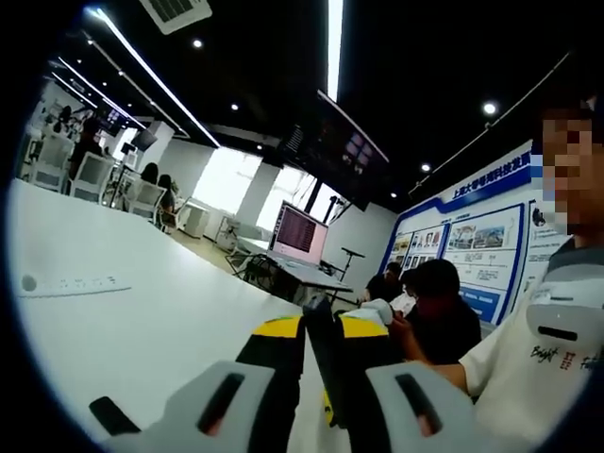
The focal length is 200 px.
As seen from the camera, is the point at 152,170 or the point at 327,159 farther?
the point at 152,170

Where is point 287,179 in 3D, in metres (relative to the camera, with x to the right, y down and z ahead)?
(-0.717, -1.204, 4.682)

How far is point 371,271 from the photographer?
166.47 inches

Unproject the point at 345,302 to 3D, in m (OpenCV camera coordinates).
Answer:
(0.614, 1.551, 3.994)

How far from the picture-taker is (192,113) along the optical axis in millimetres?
3145

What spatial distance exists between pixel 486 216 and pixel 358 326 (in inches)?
80.65

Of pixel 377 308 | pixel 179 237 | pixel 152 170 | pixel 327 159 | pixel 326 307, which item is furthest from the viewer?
pixel 179 237

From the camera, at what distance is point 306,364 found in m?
0.318

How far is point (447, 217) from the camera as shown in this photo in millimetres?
2161

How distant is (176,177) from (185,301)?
5.621 metres

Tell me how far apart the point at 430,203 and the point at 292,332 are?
3.371 metres

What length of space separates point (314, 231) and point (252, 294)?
49.8 centimetres

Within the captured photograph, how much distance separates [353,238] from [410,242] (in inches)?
55.75

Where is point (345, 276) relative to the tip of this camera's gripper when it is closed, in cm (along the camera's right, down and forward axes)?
(63.1, 96.2, 408.3)

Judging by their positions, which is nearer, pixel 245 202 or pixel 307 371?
pixel 307 371

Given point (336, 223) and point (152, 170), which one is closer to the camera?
point (152, 170)

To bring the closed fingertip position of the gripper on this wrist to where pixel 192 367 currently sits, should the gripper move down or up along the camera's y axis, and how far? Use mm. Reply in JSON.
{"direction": "down", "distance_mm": 136}

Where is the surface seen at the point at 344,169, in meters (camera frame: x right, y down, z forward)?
(0.136, -0.292, 0.932)

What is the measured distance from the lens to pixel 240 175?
466.9 centimetres

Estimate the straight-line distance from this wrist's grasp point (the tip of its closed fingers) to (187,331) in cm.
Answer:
27.8

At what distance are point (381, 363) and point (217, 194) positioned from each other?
5.238 meters

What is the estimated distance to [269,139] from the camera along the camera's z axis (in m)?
3.932

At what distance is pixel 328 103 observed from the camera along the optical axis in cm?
76.8

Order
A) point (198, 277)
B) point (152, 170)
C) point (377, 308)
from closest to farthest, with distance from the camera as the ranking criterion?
point (377, 308), point (198, 277), point (152, 170)

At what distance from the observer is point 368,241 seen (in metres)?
4.338

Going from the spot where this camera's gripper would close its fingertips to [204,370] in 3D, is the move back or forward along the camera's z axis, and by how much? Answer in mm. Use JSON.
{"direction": "forward", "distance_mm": 62}

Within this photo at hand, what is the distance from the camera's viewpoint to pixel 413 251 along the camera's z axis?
2.885m
